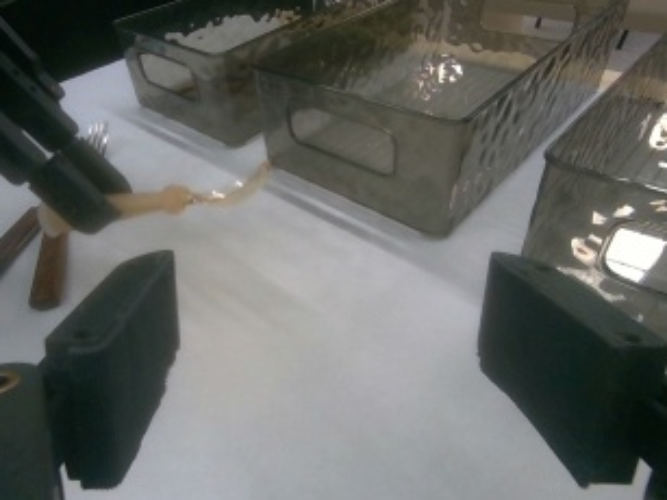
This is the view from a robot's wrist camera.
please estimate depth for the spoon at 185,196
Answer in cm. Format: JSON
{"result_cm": 24.2}
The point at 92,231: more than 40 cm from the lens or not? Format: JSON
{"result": false}
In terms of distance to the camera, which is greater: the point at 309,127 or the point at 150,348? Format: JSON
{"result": "point at 309,127"}
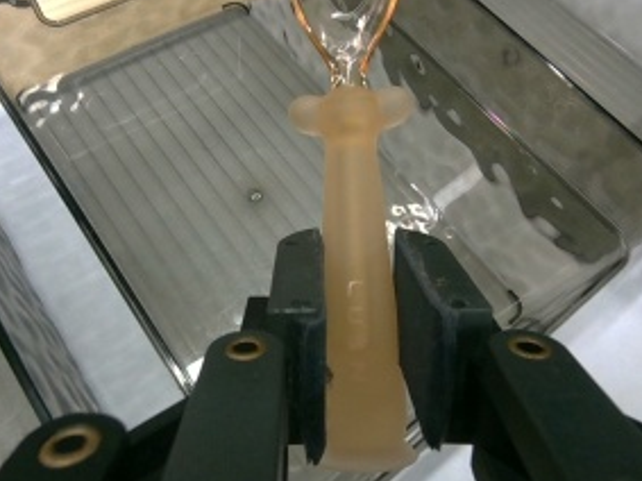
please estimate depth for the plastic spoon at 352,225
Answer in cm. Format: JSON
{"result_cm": 8.5}
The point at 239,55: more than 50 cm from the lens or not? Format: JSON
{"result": false}
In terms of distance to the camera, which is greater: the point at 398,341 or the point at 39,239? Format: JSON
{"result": "point at 39,239"}
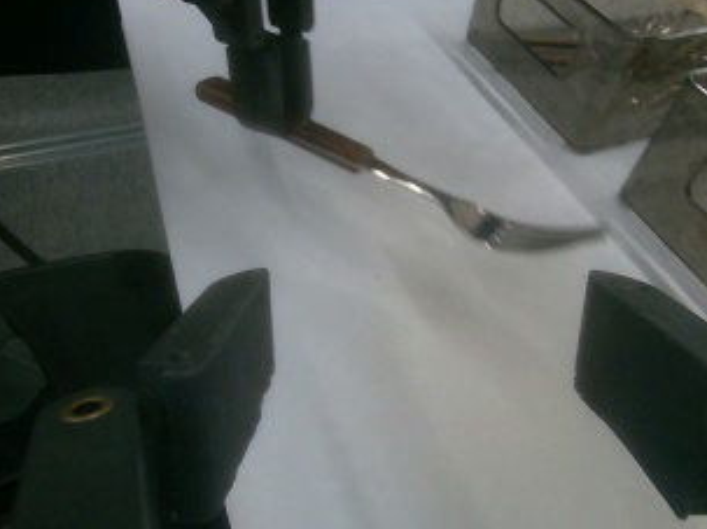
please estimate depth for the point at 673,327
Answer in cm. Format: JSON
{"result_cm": 7.5}
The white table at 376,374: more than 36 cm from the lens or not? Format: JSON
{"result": false}
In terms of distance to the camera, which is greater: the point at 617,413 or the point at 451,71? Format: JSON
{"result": "point at 451,71"}
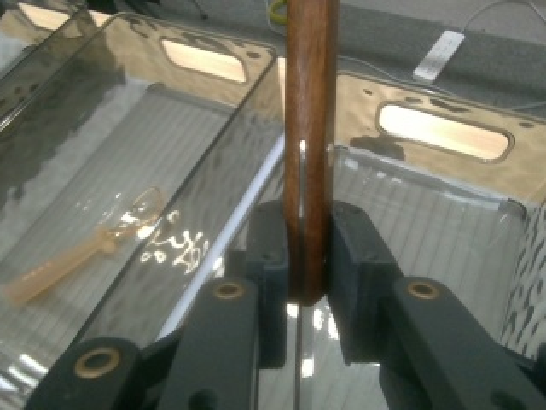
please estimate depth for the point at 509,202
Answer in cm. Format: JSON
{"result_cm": 26.0}
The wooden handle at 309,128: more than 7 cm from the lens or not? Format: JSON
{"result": true}
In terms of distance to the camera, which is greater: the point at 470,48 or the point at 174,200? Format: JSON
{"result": "point at 470,48"}
